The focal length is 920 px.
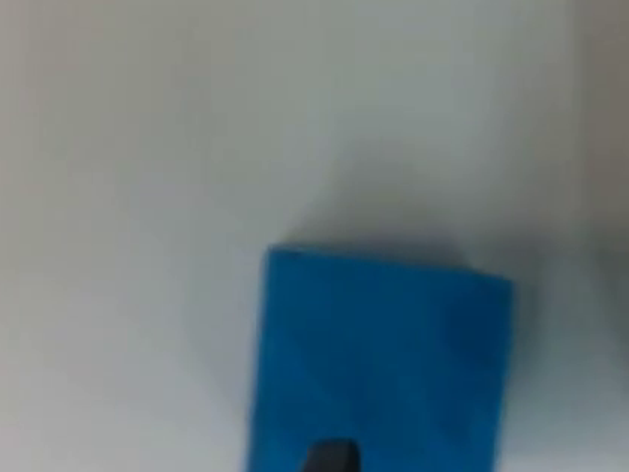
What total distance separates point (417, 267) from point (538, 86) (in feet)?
0.24

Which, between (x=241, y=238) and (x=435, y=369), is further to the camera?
(x=241, y=238)

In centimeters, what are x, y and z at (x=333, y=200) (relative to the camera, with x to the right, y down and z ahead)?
(0.5, -0.9, 22.7)

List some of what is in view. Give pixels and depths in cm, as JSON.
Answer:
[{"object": "blue cube", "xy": [379, 384], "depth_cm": 17.9}]

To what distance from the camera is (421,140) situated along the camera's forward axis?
227mm

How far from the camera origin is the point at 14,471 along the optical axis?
228 mm

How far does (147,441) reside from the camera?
8.95 inches

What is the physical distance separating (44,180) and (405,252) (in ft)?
0.29

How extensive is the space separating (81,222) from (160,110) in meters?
0.03

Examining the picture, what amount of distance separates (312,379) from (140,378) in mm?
64

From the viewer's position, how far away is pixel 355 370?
179mm

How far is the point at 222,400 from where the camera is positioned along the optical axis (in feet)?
0.74

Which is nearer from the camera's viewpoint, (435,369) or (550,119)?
(435,369)

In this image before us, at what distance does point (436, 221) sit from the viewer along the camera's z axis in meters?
0.23

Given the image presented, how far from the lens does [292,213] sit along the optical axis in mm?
227

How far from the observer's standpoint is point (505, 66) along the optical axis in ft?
0.74

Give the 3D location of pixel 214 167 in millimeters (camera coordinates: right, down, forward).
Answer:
(-24, -17, 227)
